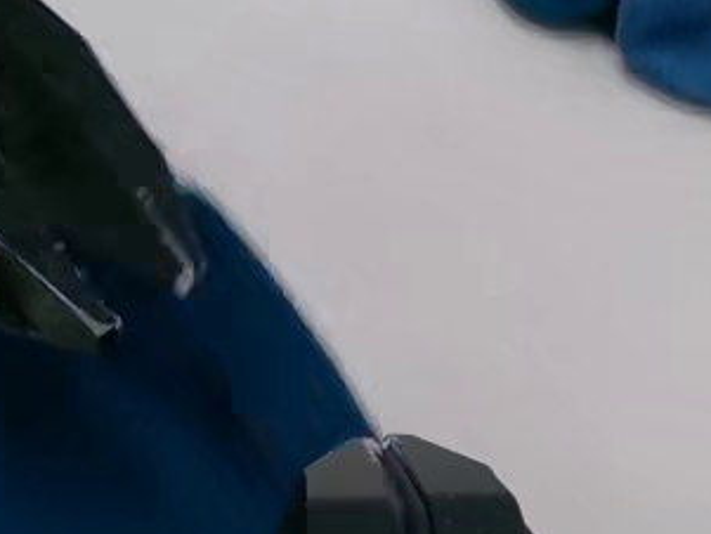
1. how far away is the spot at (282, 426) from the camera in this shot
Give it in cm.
15.1 cm
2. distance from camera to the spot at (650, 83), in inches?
10.4 in
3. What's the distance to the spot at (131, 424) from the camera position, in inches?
5.8 in
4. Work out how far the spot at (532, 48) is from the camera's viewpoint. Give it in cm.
27.4 cm
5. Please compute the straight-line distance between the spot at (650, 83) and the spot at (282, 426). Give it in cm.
16.5 cm
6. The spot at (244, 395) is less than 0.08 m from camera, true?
No
